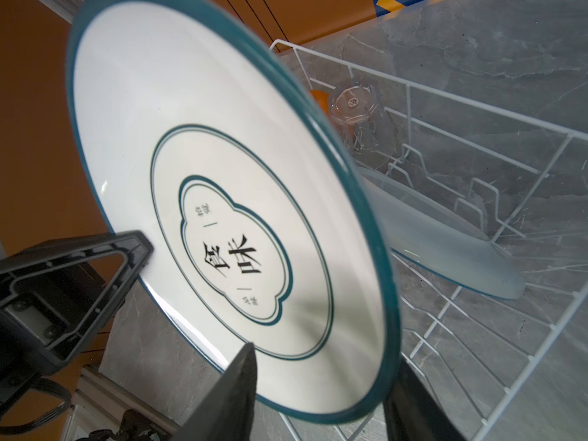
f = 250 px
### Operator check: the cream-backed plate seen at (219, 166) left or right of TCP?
Left

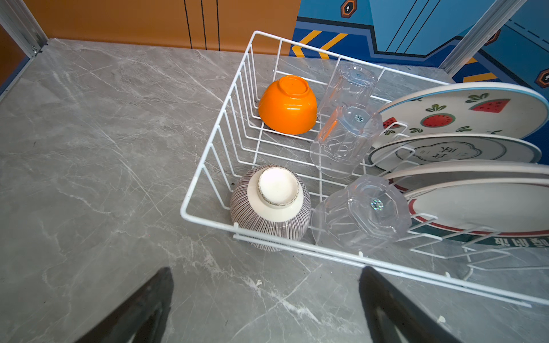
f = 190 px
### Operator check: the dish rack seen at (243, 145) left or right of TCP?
Left

